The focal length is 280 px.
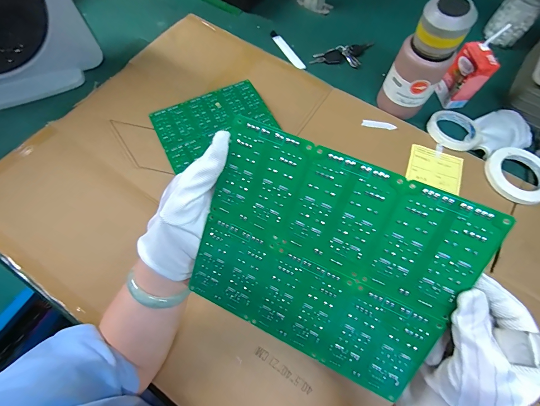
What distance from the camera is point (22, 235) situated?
0.529 metres

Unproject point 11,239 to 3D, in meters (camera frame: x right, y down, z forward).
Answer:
(-0.474, 0.066, 0.518)

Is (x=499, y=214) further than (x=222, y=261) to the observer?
No

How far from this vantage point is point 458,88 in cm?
55.0

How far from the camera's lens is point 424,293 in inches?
8.28

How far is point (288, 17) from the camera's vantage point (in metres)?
0.703

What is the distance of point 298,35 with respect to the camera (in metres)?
0.672

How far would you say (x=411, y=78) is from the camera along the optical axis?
49.5 centimetres

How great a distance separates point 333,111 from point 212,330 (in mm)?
457

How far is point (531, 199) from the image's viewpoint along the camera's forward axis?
48.4 centimetres

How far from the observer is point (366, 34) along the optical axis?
683 mm

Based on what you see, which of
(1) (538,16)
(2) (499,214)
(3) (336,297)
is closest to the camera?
(2) (499,214)

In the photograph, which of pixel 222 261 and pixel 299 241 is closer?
pixel 299 241

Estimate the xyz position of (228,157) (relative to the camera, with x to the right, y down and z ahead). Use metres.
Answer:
(-0.035, -0.038, 0.239)

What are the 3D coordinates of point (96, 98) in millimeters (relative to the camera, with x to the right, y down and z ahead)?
(-347, -210, 566)

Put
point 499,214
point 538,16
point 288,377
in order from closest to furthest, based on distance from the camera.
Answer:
1. point 499,214
2. point 288,377
3. point 538,16

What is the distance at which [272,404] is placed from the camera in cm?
37.8

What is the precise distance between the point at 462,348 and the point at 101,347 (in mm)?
333

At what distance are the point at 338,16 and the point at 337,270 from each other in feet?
2.310

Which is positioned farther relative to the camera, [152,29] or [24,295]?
[152,29]

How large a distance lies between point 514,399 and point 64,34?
776mm

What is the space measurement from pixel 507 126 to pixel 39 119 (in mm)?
923

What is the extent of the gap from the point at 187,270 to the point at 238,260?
0.065 metres
